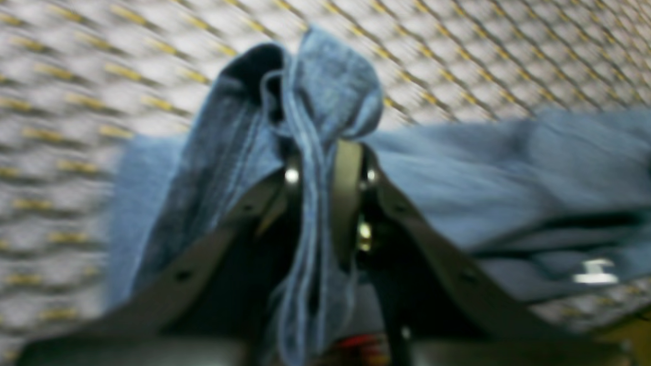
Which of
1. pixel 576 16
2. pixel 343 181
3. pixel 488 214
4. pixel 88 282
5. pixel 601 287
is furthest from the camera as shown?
pixel 576 16

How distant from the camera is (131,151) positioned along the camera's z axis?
0.18 meters

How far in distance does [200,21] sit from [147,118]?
2.97 inches

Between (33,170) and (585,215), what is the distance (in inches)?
14.06

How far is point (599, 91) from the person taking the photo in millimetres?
276

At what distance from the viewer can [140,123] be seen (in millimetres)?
181

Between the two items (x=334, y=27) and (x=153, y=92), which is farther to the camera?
(x=334, y=27)

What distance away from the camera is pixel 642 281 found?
0.814 feet

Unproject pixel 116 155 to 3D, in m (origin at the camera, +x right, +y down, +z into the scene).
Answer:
(-0.122, -0.016, 0.175)

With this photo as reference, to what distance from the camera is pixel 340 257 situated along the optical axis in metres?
0.10

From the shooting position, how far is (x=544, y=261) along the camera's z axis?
0.22 m

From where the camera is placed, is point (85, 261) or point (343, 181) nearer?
point (343, 181)

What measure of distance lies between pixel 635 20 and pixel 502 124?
0.23m

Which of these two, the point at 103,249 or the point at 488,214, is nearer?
the point at 103,249

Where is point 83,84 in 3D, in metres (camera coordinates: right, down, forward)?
(-0.146, -0.059, 0.179)

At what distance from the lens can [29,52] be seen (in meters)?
0.18

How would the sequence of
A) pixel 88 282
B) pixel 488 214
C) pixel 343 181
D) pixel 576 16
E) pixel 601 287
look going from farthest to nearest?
pixel 576 16 > pixel 601 287 > pixel 488 214 > pixel 88 282 > pixel 343 181

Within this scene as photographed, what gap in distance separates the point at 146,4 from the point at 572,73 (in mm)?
351

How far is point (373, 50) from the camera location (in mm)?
229

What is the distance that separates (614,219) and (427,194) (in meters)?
0.16

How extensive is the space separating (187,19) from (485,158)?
23.2 cm

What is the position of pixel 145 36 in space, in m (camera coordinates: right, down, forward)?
(-0.115, -0.094, 0.191)

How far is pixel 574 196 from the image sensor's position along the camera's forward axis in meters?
0.22
